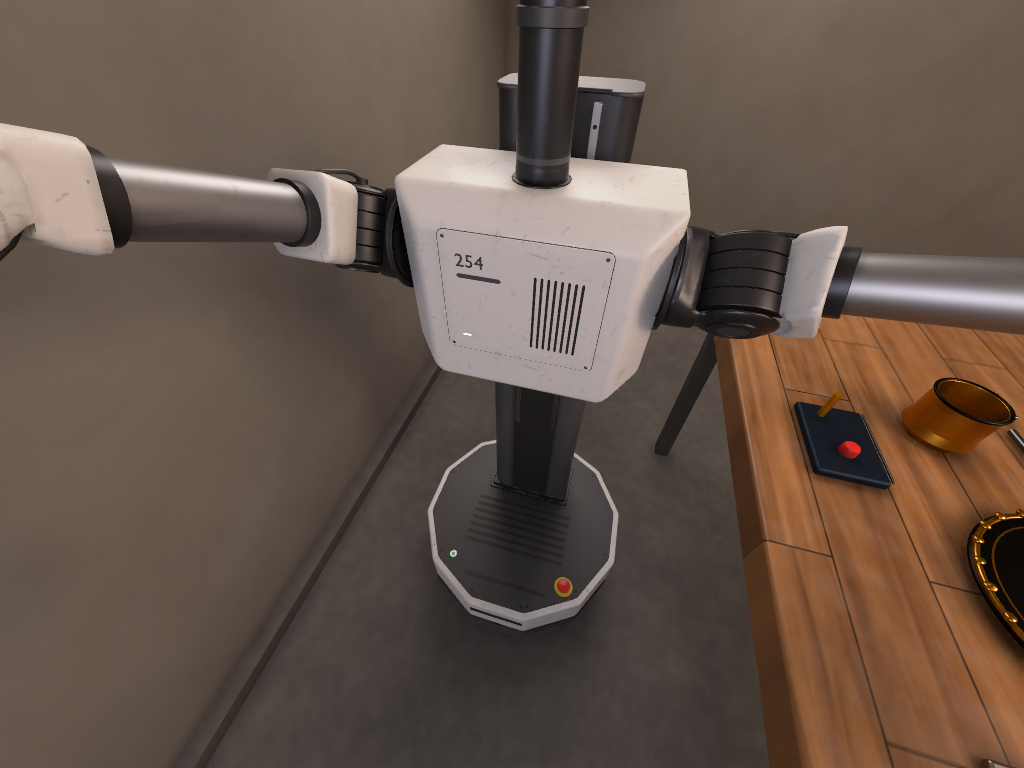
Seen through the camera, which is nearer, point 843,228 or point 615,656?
point 843,228

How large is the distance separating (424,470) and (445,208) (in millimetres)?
1256

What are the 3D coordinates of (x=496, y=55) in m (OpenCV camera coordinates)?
(-0.076, -1.620, 1.924)

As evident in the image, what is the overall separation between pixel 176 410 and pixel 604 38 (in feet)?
7.627

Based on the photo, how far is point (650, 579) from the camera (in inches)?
49.95

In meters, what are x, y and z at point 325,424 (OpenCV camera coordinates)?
(-0.579, 0.126, 1.211)

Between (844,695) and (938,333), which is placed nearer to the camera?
(844,695)

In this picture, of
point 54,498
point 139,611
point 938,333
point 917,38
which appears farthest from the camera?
point 917,38

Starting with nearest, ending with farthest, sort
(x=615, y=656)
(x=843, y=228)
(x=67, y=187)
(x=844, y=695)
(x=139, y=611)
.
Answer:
(x=67, y=187) < (x=843, y=228) < (x=844, y=695) < (x=139, y=611) < (x=615, y=656)

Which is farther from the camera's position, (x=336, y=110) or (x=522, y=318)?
(x=336, y=110)

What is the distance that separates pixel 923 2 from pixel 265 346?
2.714m

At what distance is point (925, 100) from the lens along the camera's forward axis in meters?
1.733

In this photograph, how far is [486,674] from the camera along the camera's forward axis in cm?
108.8

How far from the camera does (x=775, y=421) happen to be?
2.399ft

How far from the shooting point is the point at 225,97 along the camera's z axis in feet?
2.370

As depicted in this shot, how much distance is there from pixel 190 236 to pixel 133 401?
52.9 cm

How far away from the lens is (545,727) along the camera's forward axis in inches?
39.84

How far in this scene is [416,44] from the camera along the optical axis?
4.146 feet

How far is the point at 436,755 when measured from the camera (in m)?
0.972

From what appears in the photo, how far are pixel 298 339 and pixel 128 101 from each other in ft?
1.760

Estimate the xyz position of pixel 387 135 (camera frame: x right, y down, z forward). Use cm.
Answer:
(-38.8, -77.4, 121.5)

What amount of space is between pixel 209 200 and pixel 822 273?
56.5 cm

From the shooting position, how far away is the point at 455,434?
1.664 m
